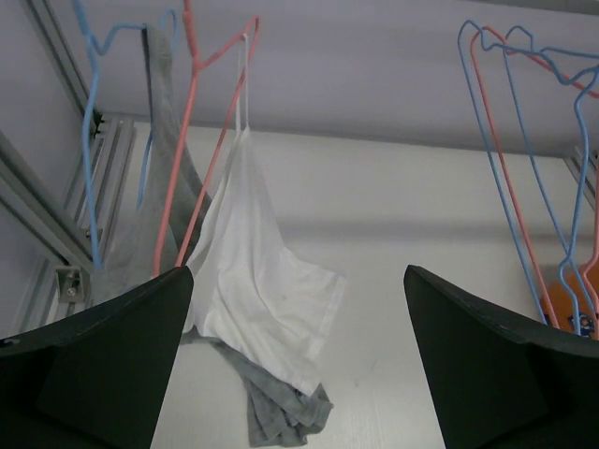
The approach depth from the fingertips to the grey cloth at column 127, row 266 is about eighty-six millimetres.
